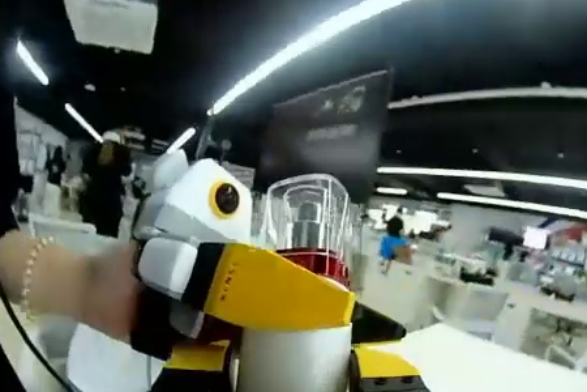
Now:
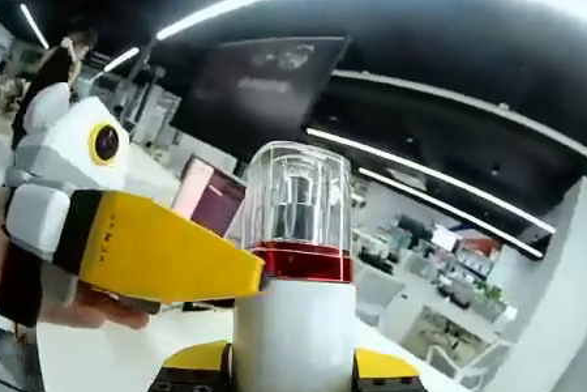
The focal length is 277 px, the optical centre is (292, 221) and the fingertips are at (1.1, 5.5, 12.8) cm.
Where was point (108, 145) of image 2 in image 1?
[228, 200]
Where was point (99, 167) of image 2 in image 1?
[222, 221]
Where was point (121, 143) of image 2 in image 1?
[242, 197]
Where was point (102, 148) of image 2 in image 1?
[222, 203]
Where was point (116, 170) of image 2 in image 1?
[238, 222]
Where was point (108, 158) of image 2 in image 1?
[230, 212]
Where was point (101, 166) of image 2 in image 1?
[223, 219]
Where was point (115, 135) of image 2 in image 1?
[234, 191]
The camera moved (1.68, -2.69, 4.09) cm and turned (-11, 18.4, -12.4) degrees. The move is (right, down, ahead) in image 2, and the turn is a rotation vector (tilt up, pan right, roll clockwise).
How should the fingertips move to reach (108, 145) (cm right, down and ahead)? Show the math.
Match in image 1: (228, 200)
Lens distortion: too large to triangulate
Depth by eye ≈ 13.8 cm
Right of the camera ≈ -11.3 cm
Down from the camera ≈ -4.7 cm
From the fingertips = (right, down, depth) - fingertips = (-11.3, -4.7, 13.8) - (1.1, 5.5, 12.8) = (-12.4, -10.2, 1.0) cm
Between the fingers? no
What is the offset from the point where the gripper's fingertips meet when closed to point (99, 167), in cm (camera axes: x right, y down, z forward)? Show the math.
Match in image 1: (222, 221)
Lens distortion: too large to triangulate
Depth by eye ≈ 13.4 cm
Right of the camera ≈ -11.6 cm
Down from the camera ≈ -3.2 cm
From the fingertips = (right, down, depth) - fingertips = (-11.6, -3.2, 13.4) - (1.1, 5.5, 12.8) = (-12.7, -8.7, 0.6) cm
Between the fingers? no
